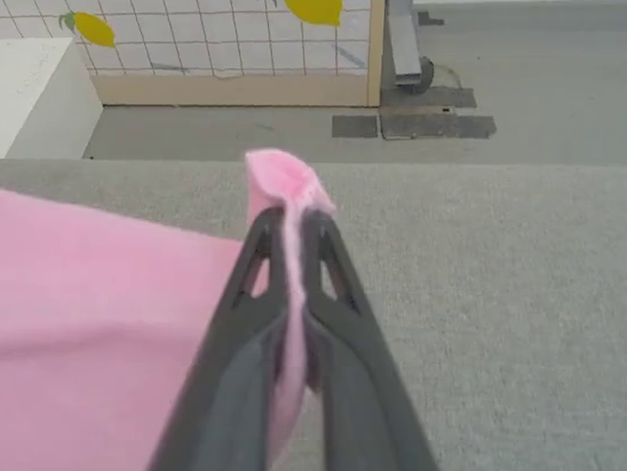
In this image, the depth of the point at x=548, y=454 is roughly 0.25 meters.
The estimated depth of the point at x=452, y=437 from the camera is 0.25 meters.
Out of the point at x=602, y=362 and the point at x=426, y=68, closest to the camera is the point at x=602, y=362.
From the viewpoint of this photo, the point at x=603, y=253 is 0.32 meters away.
